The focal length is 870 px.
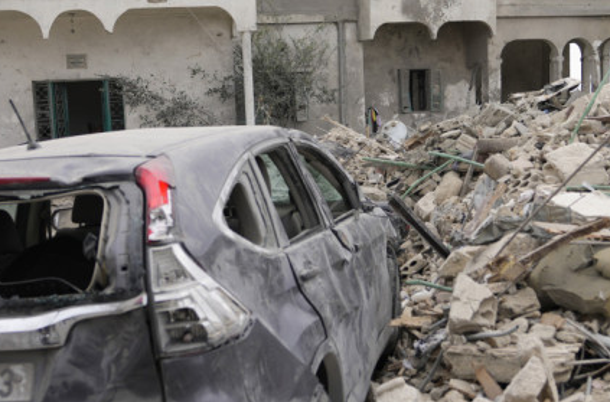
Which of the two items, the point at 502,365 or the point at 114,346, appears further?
the point at 502,365

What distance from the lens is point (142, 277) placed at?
2523 mm

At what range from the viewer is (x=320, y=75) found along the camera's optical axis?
20.1 metres

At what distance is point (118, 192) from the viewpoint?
2.65 metres

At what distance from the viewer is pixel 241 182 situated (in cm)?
330

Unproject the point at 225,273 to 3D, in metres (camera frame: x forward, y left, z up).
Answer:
(2.72, 0.24, -0.22)

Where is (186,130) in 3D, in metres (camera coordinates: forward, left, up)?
(3.80, 0.51, 0.31)

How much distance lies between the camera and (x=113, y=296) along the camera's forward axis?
250 cm

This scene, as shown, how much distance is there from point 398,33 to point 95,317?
800 inches

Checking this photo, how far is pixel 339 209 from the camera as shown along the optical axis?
15.7ft

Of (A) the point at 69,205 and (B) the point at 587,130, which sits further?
(B) the point at 587,130

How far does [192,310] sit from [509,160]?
7412 millimetres

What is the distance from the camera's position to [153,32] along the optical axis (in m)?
17.8

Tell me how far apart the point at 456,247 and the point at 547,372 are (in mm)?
3008

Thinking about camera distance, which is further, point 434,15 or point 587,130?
point 434,15

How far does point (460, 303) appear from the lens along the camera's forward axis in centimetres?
512

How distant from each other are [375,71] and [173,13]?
618 centimetres

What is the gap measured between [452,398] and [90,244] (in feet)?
7.53

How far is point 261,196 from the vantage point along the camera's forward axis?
11.2ft

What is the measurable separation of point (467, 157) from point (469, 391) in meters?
6.00

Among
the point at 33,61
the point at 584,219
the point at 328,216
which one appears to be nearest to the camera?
the point at 328,216

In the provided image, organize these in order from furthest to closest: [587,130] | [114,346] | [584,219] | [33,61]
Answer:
[33,61], [587,130], [584,219], [114,346]

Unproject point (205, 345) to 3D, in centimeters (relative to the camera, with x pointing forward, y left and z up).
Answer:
(251, 28, -41)
